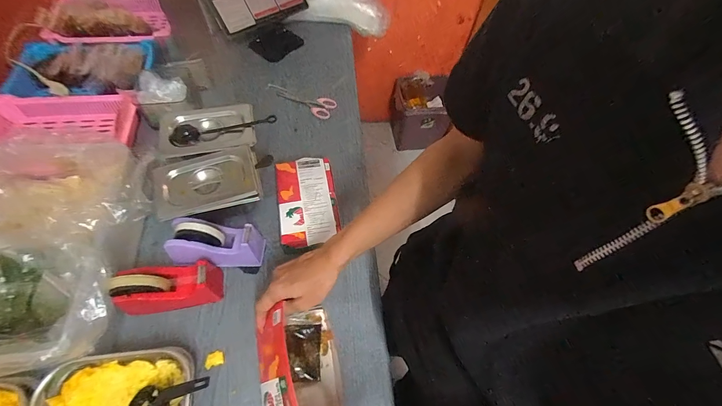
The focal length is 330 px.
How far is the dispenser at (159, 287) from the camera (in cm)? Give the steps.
Edges: (110, 294), (224, 281)
Actual span across the view ≈ 19.5 cm
Span in the image = √((224 - 110)² + (294 - 281)²) = 115 px
Distance = focal length · actual span / span in the image = 330 · 19.5 / 115 = 56.0 cm
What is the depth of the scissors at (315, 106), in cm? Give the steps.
Edges: (267, 86), (337, 104)
Actual span across the view ≈ 18.5 cm
Span in the image = √((337 - 267)² + (104 - 86)²) = 72 px
Distance = focal length · actual span / span in the image = 330 · 18.5 / 72 = 84.8 cm
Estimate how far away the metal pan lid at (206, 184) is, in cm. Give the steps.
Edges: (152, 195), (258, 172)
Actual span across the view ≈ 19.8 cm
Span in the image = √((258 - 152)² + (195 - 172)²) = 108 px
Distance = focal length · actual span / span in the image = 330 · 19.8 / 108 = 60.5 cm
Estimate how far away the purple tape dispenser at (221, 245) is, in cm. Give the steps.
Edges: (165, 242), (265, 249)
Actual span across the view ≈ 18.3 cm
Span in the image = √((265 - 165)² + (249 - 242)²) = 100 px
Distance = focal length · actual span / span in the image = 330 · 18.3 / 100 = 60.4 cm
